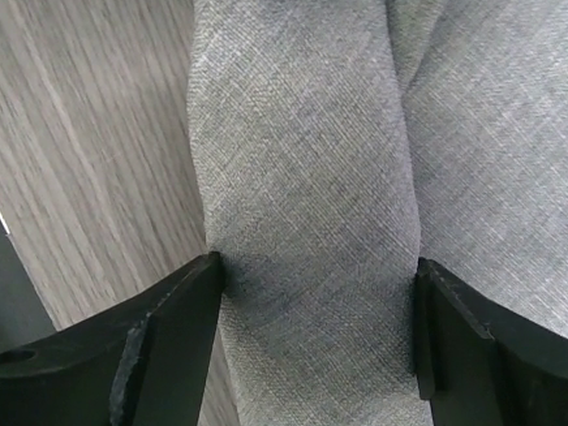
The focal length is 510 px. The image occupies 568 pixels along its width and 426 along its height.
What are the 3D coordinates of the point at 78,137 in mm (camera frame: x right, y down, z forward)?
(-57, -21, 145)

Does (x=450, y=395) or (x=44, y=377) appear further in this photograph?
(x=450, y=395)

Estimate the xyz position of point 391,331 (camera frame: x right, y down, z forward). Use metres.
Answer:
(0.030, 0.032, 0.138)

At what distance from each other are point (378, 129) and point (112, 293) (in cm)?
9.3

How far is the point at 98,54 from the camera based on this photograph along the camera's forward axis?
0.139 m

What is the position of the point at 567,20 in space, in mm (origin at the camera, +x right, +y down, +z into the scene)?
(81, -55, 139)

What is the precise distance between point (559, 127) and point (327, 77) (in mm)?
75

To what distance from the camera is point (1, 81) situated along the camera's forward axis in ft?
0.462

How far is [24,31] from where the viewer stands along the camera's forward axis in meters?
0.137

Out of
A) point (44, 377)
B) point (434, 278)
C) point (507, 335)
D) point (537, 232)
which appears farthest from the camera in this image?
point (537, 232)

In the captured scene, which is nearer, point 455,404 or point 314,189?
point 455,404

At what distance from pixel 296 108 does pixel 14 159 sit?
0.264 ft

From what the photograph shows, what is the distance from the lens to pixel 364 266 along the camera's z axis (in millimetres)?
135

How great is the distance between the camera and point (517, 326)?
90mm

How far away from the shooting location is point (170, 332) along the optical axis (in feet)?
0.336

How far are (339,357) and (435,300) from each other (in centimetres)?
3.6

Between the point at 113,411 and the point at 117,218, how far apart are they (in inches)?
3.27

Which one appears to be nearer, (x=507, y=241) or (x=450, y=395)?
(x=450, y=395)

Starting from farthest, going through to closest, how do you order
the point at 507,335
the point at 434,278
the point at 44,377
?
1. the point at 434,278
2. the point at 507,335
3. the point at 44,377

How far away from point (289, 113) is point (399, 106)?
2.9 cm

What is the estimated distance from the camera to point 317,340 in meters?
0.141

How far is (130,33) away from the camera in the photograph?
13.8 centimetres

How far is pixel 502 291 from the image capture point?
0.161 m
